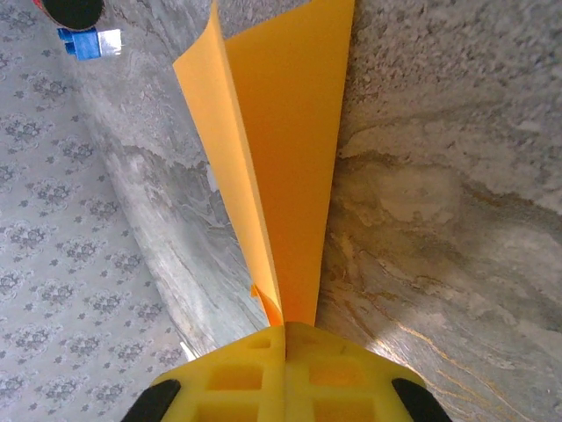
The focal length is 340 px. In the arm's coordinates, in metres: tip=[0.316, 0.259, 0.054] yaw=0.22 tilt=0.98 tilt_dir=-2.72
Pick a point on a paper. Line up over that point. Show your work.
Paper: pixel (290, 132)
Going straight down, the gripper lands at: (381, 280)
Offset right in the picture ≈ -0.028 m
Offset up in the picture ≈ 0.045 m
Picture right, in the arm's axes = (cos(yaw), sin(yaw)) = (cos(0.22), sin(0.22)) = (0.976, 0.218)
Picture up, in the arm's axes = (-sin(yaw), cos(yaw)) = (-0.218, 0.976)
Move = offset right × picture right + offset up × picture up = -0.028 × (0.976, 0.218) + 0.045 × (-0.218, 0.976) = (-0.037, 0.038) m
Goal = tip + move = (0.316, 0.259) + (-0.037, 0.038) = (0.279, 0.297) m
Length of the move = √((-0.037)² + 0.038²) = 0.053 m
Lined up before the move (within 0.02 m)? 0.053 ≥ 0.02, so no
